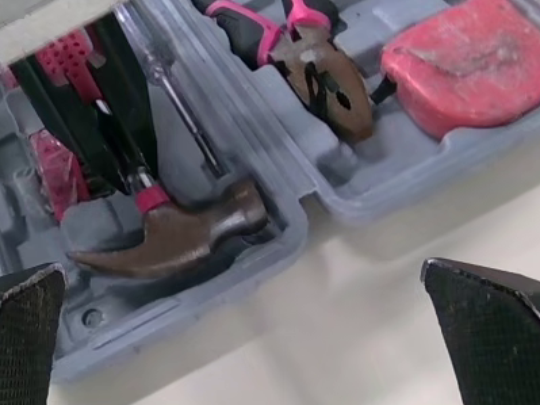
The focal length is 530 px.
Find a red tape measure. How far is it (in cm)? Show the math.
Pixel: (468, 61)
Edges: (404, 107), (538, 28)
Span in the image = √((538 − 404)² + (107 − 28)²) = 156 px
Real span ≈ 6.0 cm
Distance from the camera = focal length × real span ÷ span in the image = 530 × 6.0 ÷ 156 = 20.4 cm
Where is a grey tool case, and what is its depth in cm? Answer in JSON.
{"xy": [169, 318], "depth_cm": 18.9}
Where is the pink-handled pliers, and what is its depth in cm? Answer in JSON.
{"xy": [311, 50], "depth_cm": 22.7}
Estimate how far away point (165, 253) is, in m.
0.20
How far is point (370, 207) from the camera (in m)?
0.19
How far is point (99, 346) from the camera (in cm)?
18.9
